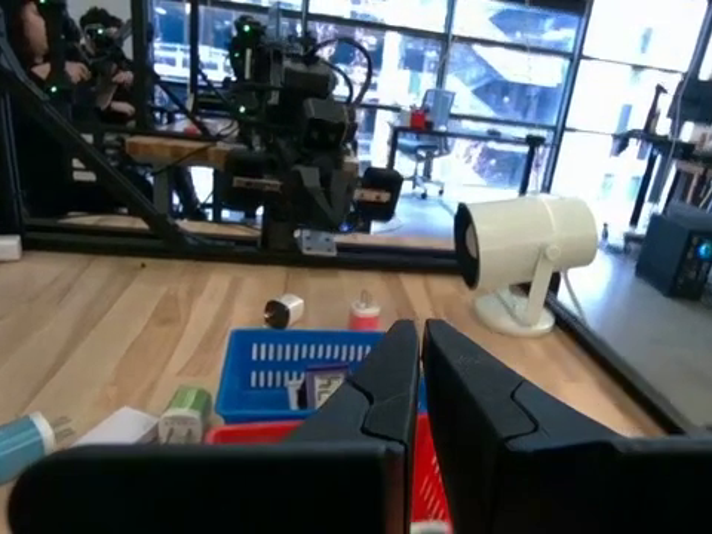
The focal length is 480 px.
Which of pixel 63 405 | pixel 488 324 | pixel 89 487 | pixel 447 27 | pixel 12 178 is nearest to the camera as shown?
pixel 89 487

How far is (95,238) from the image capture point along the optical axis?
696 mm

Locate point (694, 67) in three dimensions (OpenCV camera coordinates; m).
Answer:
(2.964, -1.742, 4.009)

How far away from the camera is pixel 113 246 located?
2.249 ft

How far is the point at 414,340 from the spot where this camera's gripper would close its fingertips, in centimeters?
1.8

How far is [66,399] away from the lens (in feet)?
1.310

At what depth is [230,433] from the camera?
0.997 ft

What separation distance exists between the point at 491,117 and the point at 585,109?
2.810 ft

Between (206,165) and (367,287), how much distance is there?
115.7cm

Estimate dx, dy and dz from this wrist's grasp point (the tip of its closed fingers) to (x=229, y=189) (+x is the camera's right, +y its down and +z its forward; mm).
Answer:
(-140, -94, 371)

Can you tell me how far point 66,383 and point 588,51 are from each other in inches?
185.22

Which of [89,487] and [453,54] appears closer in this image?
[89,487]

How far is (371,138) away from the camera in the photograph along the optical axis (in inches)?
167.20

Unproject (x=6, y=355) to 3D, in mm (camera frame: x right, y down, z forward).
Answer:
(-311, 79, 447)

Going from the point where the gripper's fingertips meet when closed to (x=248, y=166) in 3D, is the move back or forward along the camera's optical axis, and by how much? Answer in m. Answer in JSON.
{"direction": "forward", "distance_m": 0.369}

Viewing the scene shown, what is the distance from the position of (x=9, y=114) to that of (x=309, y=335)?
504 mm

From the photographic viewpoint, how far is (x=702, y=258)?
289.6 cm

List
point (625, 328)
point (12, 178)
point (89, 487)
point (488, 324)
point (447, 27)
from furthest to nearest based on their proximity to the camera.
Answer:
point (447, 27) → point (625, 328) → point (12, 178) → point (488, 324) → point (89, 487)

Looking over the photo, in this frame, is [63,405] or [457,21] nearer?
[63,405]

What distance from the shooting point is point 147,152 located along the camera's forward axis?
64.19 inches

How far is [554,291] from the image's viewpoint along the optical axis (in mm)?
669

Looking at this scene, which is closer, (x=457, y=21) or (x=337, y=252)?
(x=337, y=252)

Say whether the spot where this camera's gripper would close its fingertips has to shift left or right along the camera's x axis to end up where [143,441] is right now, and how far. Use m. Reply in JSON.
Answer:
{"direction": "left", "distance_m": 0.167}

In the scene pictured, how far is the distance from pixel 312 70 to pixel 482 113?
4.050 meters

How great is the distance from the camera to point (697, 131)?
323.3 cm

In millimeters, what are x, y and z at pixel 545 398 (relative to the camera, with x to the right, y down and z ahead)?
(27, 19, 69)

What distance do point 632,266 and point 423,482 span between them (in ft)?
12.435
